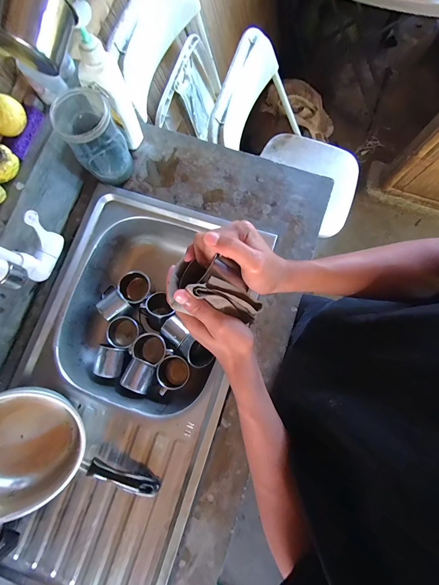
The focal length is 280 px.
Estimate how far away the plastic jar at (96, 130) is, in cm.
52.9
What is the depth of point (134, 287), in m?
0.622
